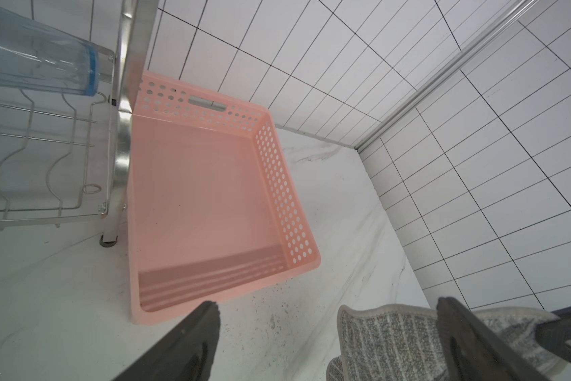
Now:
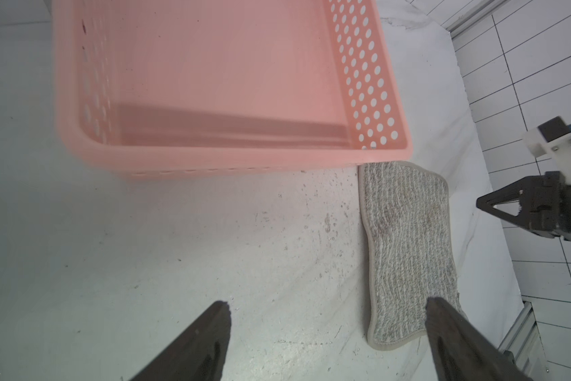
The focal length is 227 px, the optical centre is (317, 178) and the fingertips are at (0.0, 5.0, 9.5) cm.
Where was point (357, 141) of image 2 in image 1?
[290, 255]
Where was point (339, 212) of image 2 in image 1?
[280, 311]
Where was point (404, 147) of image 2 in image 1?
[316, 258]
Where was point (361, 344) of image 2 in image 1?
out of view
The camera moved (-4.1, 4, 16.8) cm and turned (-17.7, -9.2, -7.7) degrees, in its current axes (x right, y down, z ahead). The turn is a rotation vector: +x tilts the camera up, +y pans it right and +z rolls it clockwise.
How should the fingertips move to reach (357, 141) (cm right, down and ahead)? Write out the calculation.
Same point in image 1: (290, 255)
Lens distortion: small, but non-square pixels can throw off triangulation
Estimated depth ~ 29.5 cm
Right of the camera ~ 5.3 cm
Down from the camera ~ -4.5 cm
From the fingertips = (right, down, depth) - fingertips = (5.3, -4.5, 29.5) - (0.0, 5.0, 9.5) = (5.3, -9.5, 20.0) cm
Between the fingers? no
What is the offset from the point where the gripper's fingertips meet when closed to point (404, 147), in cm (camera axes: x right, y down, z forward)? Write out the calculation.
Same point in image 1: (316, 258)
Lens distortion: small
Corrected for the turn = (316, 258) rotated by (17.7, 9.2, 7.7) degrees = (346, 187)
Disparity in x = 346 - 404 = -58 px
Pixels from centre = 346 - 317 = 29 px
Depth = (focal length * move right - pixels from centre * move ahead) / disparity = (227 * (-4.1) - 29 * 16.8) / (-58) = (-930.7 - 487.2) / (-58) = -1417.9 / (-58) = 24.4 cm
Right of the camera = (x - centre x) * depth / focal length = (404 - 317) * 24.4 / 227 = 9.4 cm
Down from the camera = (y - centre y) * depth / focal length = (147 - 178) * 24.4 / 227 = -3.3 cm
From the fingertips = (right, down, depth) - fingertips = (9.4, -3.3, 24.4) - (0.0, 5.0, 9.5) = (9.4, -8.3, 14.9) cm
Between the fingers? no
